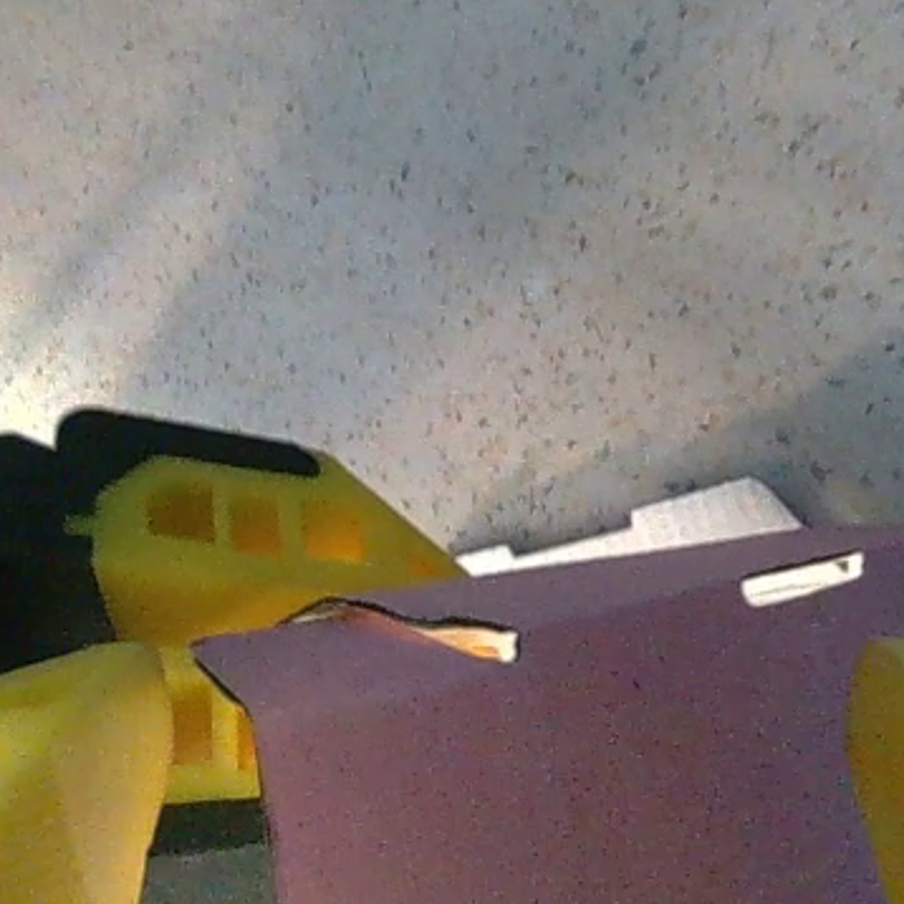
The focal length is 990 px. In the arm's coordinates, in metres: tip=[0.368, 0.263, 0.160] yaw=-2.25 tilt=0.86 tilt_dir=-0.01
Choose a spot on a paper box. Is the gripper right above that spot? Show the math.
Paper box: pixel (647, 766)
Where the gripper would land: (672, 644)
Gap right in the image ≈ -0.003 m
Gap up in the image ≈ -0.014 m
Image right, in the arm's axes = (cos(yaw), sin(yaw)) = (cos(-2.25), sin(-2.25)) = (-0.628, -0.778)
Image up, in the arm's axes = (-sin(yaw), cos(yaw)) = (0.778, -0.628)
Move = gap right × image right + gap up × image up = -0.003 × (-0.628, -0.778) + (-0.014) × (0.778, -0.628) = (-0.009, 0.011) m
Target = tip + move = (0.368, 0.263) + (-0.009, 0.011) = (0.359, 0.274) m
Length of the move = √((-0.009)² + 0.011²) = 0.014 m
Lined up (within 0.02 m)? 0.014 < 0.02, so yes
